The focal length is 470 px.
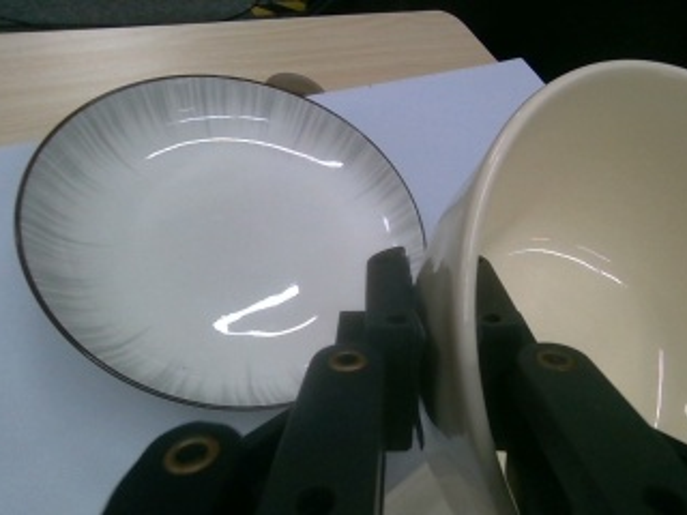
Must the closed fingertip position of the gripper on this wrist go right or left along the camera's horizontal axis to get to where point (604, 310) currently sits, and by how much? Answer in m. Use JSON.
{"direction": "right", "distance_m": 0.058}

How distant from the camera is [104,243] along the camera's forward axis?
8.47 inches

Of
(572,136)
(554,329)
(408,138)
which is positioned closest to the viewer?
(572,136)

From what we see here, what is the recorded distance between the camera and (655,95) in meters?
0.10

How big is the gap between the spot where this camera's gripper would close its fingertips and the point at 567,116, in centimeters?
5.1

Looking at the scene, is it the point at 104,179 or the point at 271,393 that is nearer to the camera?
the point at 271,393

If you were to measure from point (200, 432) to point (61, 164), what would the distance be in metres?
0.19

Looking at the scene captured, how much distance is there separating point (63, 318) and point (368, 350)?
14.9 cm

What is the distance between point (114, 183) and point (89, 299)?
0.06 meters

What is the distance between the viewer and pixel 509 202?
12.1 cm

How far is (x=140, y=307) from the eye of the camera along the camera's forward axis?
0.681 ft

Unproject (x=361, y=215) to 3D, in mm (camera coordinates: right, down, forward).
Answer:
(11, -24, 266)

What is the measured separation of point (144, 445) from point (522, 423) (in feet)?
0.57

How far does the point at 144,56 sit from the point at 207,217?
0.501 feet

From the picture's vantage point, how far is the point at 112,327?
193mm

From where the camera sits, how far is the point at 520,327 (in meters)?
0.07

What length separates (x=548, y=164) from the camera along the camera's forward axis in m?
0.11

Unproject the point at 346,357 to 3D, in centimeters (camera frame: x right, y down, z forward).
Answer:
(0.1, 1.5, 6.8)

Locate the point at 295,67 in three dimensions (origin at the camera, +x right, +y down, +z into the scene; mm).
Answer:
(-36, -146, 362)

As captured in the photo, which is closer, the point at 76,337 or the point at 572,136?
the point at 572,136

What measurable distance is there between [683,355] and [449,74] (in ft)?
1.06

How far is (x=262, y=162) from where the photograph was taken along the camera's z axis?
267 millimetres

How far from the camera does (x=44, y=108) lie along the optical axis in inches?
10.98

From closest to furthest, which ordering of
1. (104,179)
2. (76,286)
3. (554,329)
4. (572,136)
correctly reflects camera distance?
1. (572,136)
2. (554,329)
3. (76,286)
4. (104,179)

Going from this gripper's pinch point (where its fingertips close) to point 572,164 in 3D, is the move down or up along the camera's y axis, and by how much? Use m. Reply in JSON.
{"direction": "up", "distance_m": 0.031}

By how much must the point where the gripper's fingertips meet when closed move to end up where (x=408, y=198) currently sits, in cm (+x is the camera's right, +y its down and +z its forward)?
(1.8, -4.0, 14.6)

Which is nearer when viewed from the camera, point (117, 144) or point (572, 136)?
point (572, 136)
